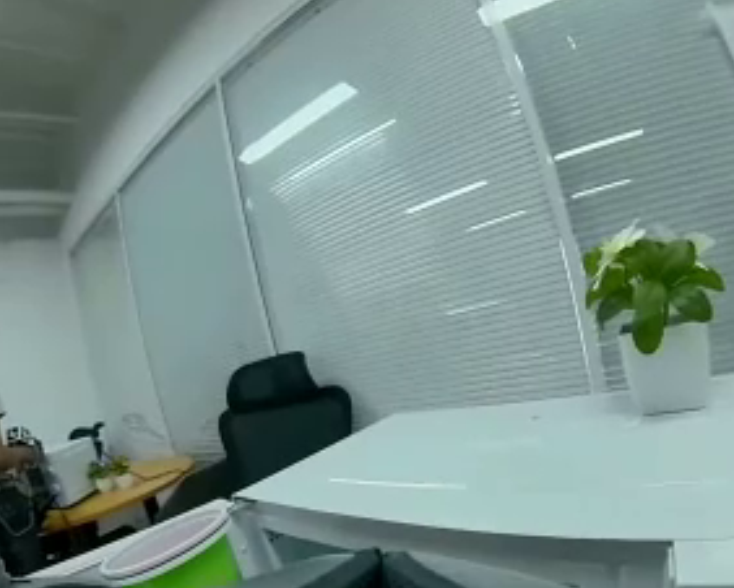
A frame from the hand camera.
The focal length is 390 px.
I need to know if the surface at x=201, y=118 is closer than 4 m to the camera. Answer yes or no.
Yes
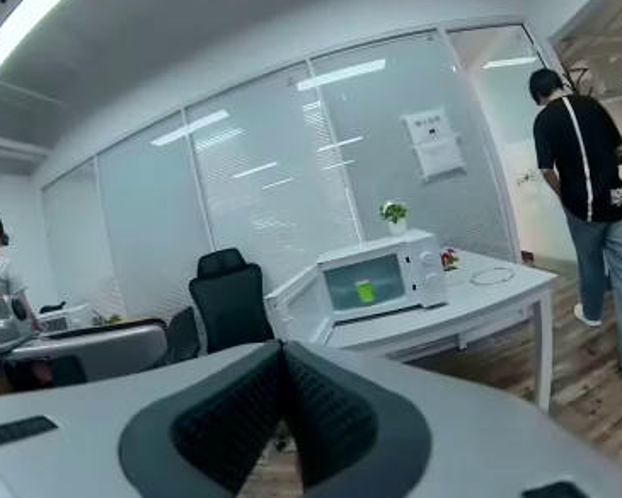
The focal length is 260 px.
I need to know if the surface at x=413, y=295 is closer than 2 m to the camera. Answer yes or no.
Yes
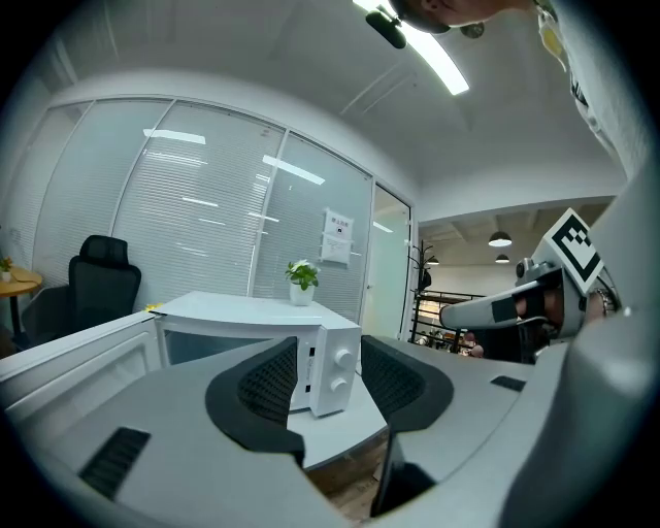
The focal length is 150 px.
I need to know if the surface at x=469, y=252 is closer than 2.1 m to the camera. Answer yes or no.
No
